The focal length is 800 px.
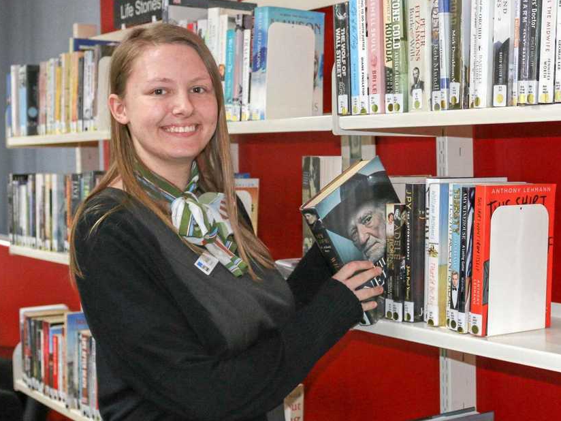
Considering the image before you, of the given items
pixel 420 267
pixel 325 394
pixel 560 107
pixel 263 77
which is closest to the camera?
pixel 560 107

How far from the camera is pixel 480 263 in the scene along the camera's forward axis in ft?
4.62

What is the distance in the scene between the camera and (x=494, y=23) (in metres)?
1.35

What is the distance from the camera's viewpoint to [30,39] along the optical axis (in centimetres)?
420

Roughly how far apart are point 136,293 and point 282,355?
0.92 feet

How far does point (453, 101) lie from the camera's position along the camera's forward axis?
56.4 inches

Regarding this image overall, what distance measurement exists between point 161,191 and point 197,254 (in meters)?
0.15

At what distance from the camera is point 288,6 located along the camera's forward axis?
232 cm

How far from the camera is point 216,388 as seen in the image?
1.38 metres

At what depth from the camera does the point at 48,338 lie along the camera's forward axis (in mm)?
2940

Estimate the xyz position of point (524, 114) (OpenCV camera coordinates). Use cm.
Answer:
(40, -16, 130)

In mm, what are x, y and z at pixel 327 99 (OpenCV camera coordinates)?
(132, -314, 2266)

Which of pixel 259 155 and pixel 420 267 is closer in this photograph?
pixel 420 267

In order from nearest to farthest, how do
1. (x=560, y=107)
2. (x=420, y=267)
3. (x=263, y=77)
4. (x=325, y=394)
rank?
1. (x=560, y=107)
2. (x=420, y=267)
3. (x=263, y=77)
4. (x=325, y=394)

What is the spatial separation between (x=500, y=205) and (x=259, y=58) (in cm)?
77

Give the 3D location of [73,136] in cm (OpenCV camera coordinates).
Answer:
(-68, -24, 265)

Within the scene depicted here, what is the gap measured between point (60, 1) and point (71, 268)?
2710mm

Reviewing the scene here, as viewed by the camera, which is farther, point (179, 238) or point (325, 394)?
point (325, 394)

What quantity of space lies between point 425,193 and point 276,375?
439mm

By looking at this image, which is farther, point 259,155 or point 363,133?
point 259,155

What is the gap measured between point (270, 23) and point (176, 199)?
559 mm

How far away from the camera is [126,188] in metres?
1.57

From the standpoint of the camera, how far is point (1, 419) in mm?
2678
